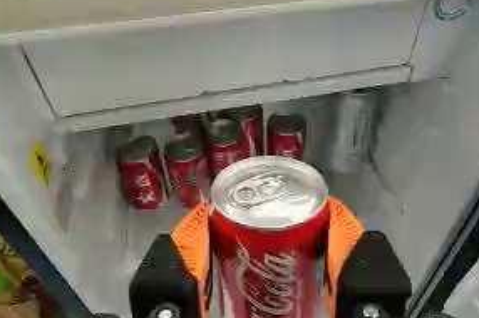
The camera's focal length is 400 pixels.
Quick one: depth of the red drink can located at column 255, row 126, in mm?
556 millimeters

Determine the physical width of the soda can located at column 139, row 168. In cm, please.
5.3 centimeters

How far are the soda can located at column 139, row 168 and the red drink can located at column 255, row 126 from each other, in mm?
164 millimeters

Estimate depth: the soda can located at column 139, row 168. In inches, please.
20.5 inches

